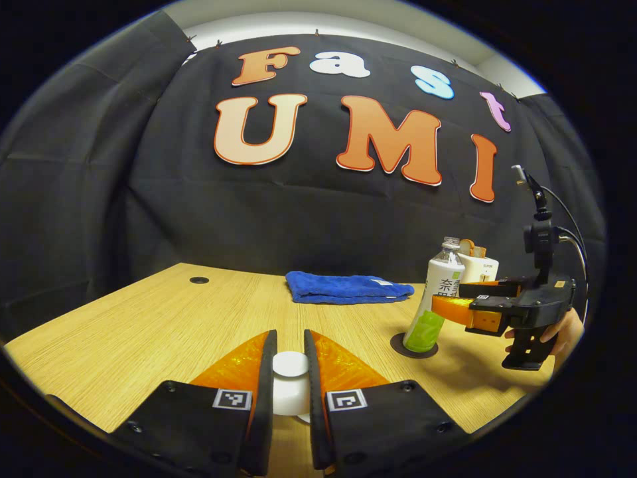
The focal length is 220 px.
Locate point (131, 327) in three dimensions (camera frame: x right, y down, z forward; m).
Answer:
(-0.314, 0.176, 0.225)

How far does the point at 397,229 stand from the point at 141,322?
72.5cm

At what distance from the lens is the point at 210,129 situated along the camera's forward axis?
1.976ft

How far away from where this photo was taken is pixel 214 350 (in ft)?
0.833

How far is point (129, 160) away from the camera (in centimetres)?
50.1

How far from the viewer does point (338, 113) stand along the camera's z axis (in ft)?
2.027

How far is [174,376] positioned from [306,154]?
712 millimetres

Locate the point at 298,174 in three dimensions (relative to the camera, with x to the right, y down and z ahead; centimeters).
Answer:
(-5.8, -23.2, 64.7)

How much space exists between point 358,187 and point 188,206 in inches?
22.91

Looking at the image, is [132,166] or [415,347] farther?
[132,166]

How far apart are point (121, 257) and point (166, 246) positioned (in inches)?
8.00

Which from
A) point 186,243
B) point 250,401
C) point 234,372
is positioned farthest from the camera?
point 186,243

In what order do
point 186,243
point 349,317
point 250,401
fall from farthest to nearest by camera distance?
point 186,243
point 349,317
point 250,401

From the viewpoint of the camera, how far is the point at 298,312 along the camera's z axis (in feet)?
1.526

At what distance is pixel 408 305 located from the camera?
55.7cm

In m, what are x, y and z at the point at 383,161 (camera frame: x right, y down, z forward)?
(0.219, -0.282, 0.627)

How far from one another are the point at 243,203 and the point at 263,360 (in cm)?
63.0

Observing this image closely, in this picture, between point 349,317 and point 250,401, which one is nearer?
point 250,401

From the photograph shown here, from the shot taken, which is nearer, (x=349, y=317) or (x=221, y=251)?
(x=349, y=317)

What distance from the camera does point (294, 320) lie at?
0.421 meters

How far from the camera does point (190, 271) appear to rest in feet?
1.985

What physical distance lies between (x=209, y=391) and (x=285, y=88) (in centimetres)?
90.1

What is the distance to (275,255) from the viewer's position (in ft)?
2.245
